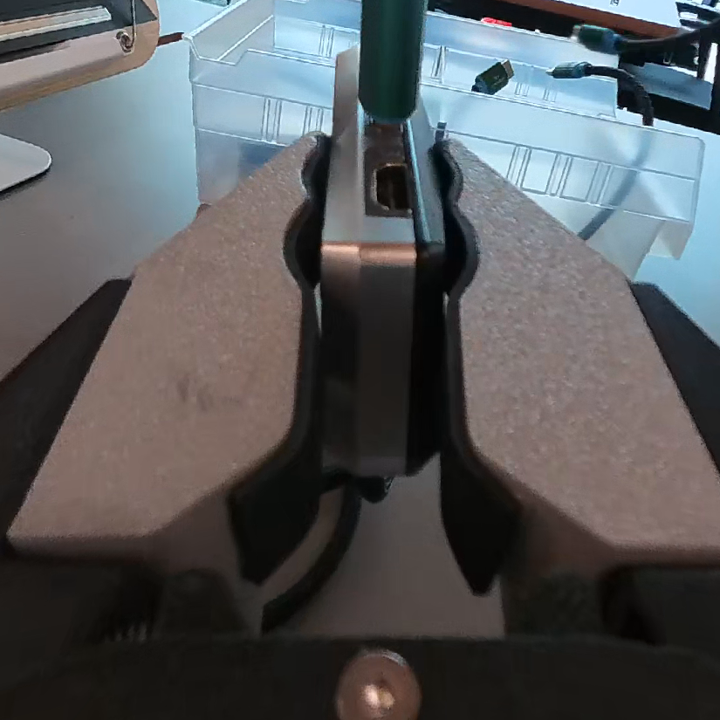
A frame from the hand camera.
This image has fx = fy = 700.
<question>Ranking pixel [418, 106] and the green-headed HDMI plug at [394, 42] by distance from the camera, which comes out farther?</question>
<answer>pixel [418, 106]</answer>
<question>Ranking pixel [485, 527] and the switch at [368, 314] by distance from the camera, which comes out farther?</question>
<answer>switch at [368, 314]</answer>
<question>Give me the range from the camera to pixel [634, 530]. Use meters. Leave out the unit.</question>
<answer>0.069</answer>
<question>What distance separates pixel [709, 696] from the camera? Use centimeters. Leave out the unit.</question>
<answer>5.6</answer>
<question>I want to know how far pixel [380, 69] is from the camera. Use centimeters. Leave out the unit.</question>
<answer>11.1</answer>
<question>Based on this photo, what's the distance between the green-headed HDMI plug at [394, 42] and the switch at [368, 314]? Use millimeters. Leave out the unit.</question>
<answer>47</answer>
